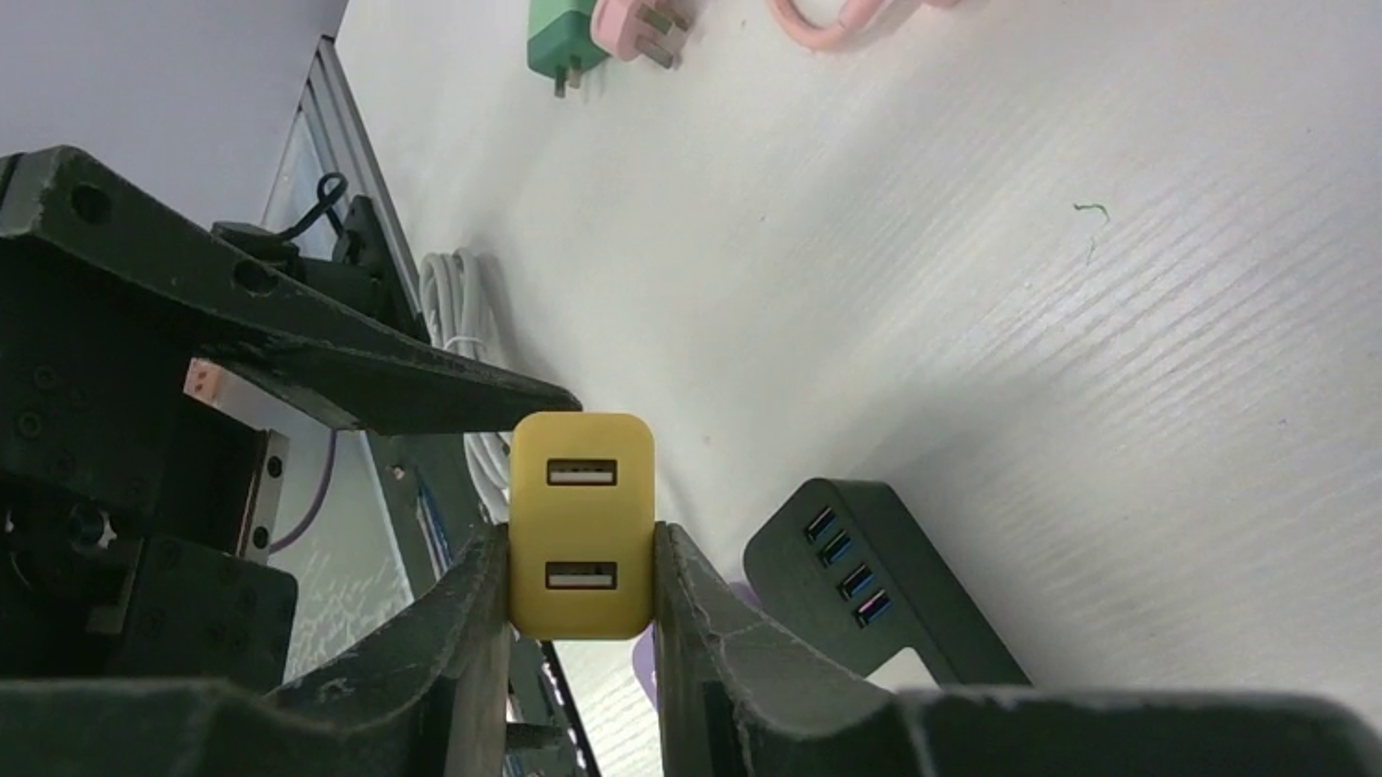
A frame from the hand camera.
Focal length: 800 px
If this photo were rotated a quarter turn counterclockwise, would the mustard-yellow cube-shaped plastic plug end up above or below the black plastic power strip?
below
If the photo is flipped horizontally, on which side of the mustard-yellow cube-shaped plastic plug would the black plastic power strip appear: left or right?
left
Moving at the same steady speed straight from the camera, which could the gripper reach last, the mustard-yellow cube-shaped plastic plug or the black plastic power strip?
the black plastic power strip
